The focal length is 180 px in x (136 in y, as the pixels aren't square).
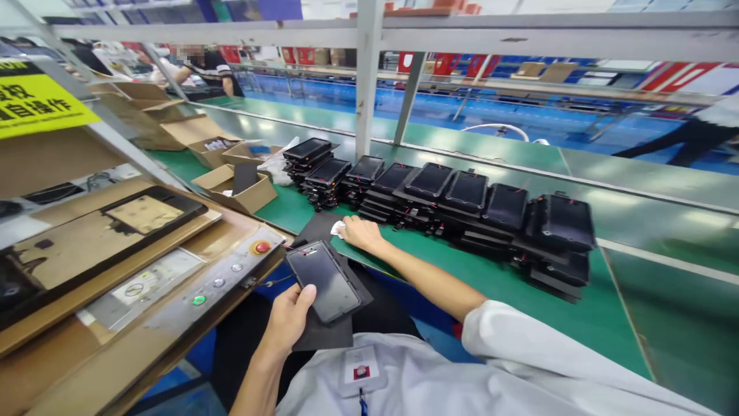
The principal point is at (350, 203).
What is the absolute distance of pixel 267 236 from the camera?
48.2cm

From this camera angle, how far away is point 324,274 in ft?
1.028

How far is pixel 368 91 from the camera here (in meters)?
0.462

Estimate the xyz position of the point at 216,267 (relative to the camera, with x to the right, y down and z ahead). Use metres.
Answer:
(-0.299, 0.190, 0.405)

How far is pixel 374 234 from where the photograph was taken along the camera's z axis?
1.548ft

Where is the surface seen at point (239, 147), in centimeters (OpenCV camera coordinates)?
(-47.0, -31.5, 77.3)

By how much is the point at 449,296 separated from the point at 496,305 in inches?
2.61

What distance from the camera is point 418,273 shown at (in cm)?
36.7

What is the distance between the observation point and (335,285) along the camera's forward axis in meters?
0.304

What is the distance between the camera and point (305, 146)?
23.05 inches

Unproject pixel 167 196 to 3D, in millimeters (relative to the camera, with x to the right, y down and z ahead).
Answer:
(-467, -22, 463)

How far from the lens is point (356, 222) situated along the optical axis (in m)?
0.506

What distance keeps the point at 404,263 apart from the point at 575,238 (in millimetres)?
331

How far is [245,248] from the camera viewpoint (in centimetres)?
44.5

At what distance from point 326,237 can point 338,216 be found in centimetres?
11.8
